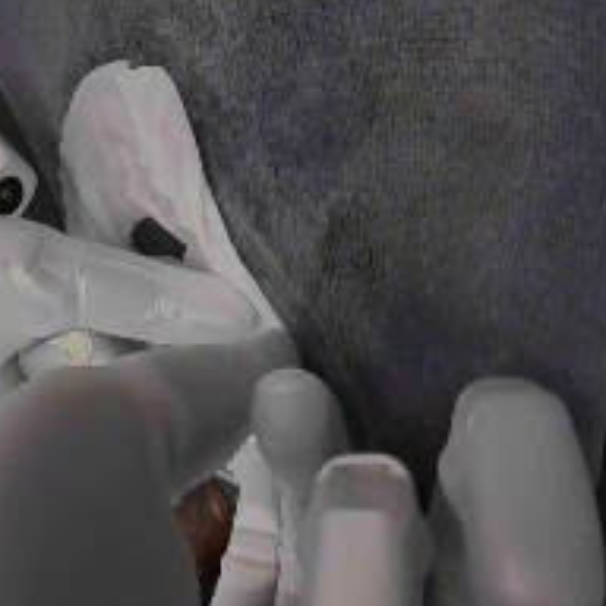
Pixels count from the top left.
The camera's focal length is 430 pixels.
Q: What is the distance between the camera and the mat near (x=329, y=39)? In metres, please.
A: 0.082 metres
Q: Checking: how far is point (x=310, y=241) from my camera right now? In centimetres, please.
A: 11.4 centimetres
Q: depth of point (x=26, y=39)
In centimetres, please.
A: 17.1 centimetres
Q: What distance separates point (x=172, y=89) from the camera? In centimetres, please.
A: 12.2 centimetres
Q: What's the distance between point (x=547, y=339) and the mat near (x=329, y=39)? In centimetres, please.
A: 5.9 centimetres
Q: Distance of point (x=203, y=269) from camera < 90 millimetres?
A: No
